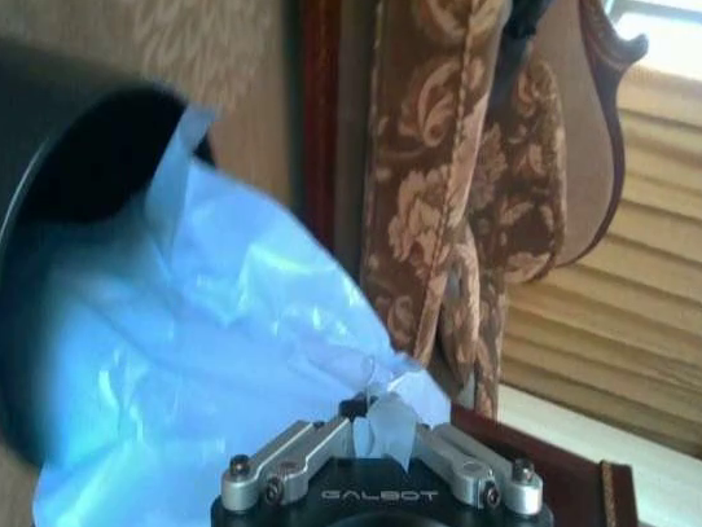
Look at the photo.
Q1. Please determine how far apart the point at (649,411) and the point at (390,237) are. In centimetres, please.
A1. 306.9 cm or so.

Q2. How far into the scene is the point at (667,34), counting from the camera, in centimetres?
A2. Looks like 198.0 cm.

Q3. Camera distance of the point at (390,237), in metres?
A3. The point at (390,237) sits about 0.952 m away.

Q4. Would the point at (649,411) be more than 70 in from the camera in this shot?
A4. yes

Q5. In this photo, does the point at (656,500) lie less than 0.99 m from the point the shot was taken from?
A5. no

